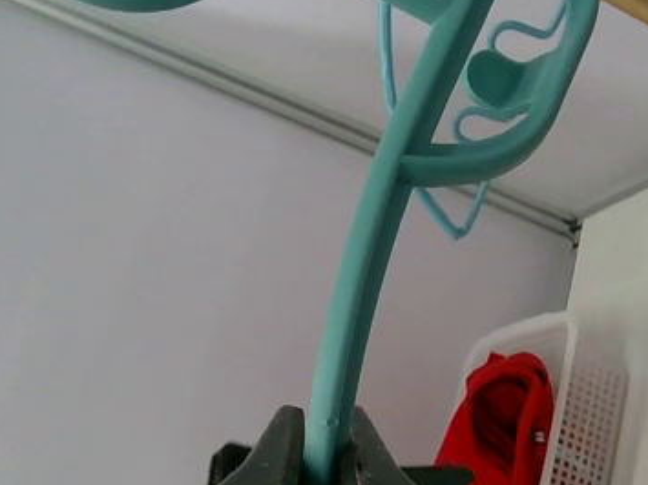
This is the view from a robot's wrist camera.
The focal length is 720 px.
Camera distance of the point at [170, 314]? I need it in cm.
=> Approximately 91.8 centimeters
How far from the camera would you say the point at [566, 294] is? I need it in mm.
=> Approximately 1054 millimeters
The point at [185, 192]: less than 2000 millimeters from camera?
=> Yes
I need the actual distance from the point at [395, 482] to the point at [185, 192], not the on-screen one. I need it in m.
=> Approximately 0.895 meters
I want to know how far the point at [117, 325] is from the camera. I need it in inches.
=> Approximately 35.3 inches
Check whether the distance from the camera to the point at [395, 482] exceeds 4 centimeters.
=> Yes
